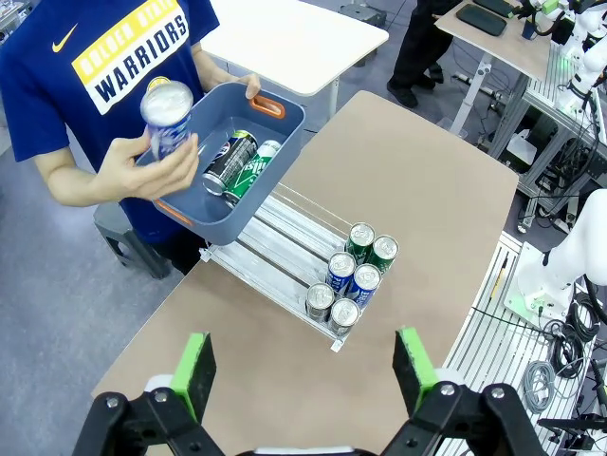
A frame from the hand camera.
the dispenser at pixel x=276, y=238 z distance from camera ... 31.7 in.
est. distance the dispenser at pixel x=276, y=238 to the point at x=573, y=342 ... 37.8 in.
camera-to-point at x=69, y=429 distance ... 48.9 in.
lens-to-point at x=174, y=35 distance ... 21.3 in.
the point at x=134, y=394 or the point at x=573, y=342 in front ... The point at x=134, y=394.
point-to-point distance the point at x=32, y=199–the point at x=134, y=394 ... 83.2 in.
sensor-to-point at x=507, y=224 distance ... 73.5 in.
the point at x=32, y=199 or the point at x=293, y=368 farther away ... The point at x=32, y=199.
